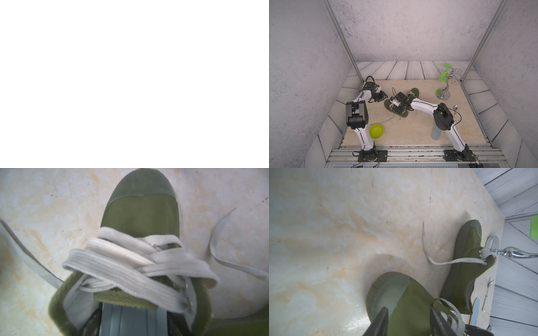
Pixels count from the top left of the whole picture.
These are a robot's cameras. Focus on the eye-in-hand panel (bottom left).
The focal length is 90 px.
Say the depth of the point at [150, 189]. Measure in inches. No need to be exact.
4 inches
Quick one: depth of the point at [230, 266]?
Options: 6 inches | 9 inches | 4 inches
6 inches
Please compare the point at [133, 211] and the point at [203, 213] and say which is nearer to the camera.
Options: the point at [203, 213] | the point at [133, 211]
the point at [133, 211]
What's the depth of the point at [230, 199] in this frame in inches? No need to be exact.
6 inches
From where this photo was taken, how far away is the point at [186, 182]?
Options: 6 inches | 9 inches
6 inches
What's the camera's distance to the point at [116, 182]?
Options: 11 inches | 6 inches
6 inches
